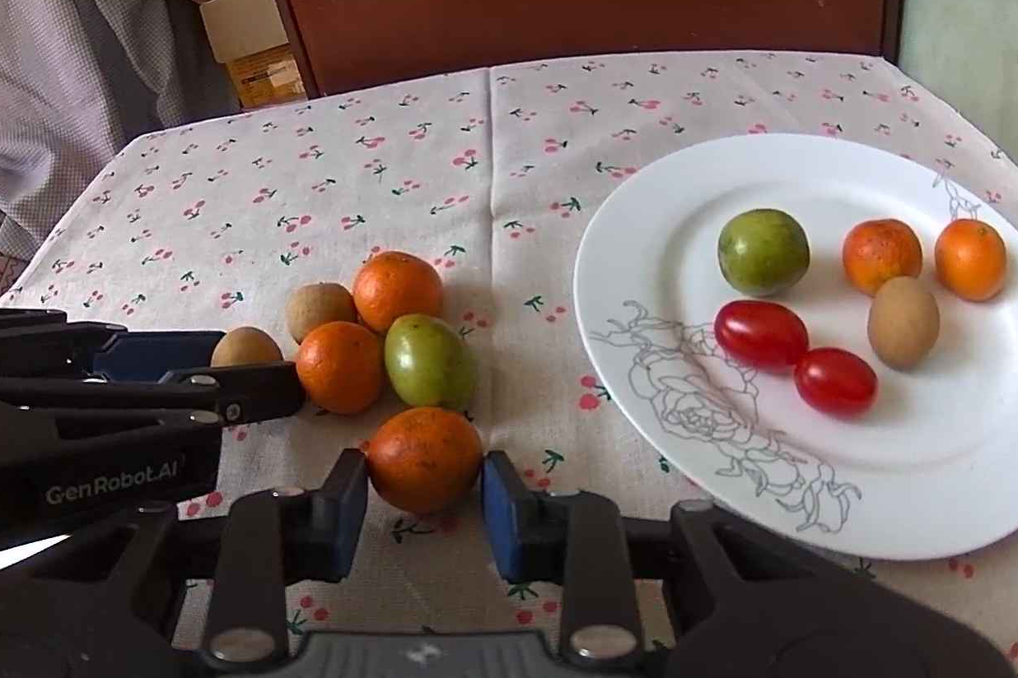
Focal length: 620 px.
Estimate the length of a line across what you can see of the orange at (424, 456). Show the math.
Physical span ≈ 2.6 cm
Endpoints: (416, 408), (435, 512)
Apparent span = √((435 - 416)² + (512 - 408)²) = 106 px
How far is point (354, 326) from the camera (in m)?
0.197
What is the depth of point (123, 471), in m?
0.111
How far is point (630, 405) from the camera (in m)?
0.161
